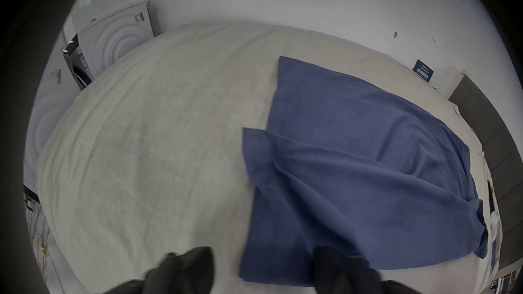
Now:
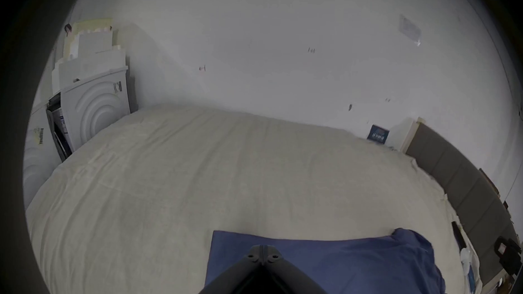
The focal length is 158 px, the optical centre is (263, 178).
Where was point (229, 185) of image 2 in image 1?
[277, 55]
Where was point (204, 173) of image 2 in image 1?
[247, 48]
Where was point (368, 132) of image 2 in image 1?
[413, 65]
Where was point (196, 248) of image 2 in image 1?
[240, 93]
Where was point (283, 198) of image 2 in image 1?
[337, 71]
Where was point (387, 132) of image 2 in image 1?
[431, 72]
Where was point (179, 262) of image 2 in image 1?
[216, 106]
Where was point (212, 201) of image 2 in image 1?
[259, 62]
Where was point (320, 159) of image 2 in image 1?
[369, 62]
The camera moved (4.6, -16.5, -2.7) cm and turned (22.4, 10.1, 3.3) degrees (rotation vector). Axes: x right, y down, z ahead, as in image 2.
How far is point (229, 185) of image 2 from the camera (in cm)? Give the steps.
Match in image 1: (277, 55)
Lens distortion: too large to triangulate
Estimated depth ≈ 39.0 cm
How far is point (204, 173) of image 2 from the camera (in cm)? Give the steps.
Match in image 1: (247, 48)
Lens distortion: too large to triangulate
Estimated depth ≈ 41.1 cm
